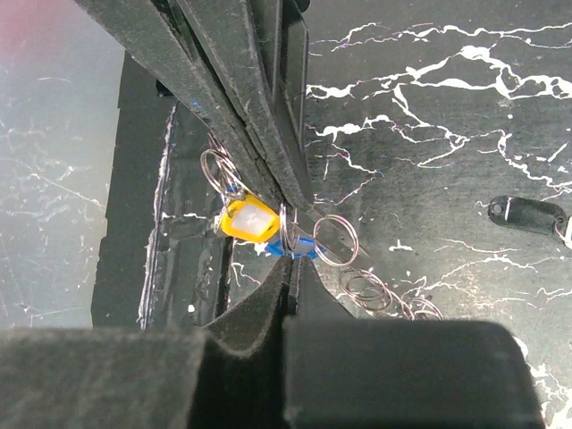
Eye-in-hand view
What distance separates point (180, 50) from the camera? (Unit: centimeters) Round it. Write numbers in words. eleven centimetres
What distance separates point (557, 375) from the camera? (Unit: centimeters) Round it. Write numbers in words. twenty-three centimetres
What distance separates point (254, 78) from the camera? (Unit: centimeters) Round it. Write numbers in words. eleven centimetres
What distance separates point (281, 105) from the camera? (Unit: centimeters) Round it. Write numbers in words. thirteen centimetres
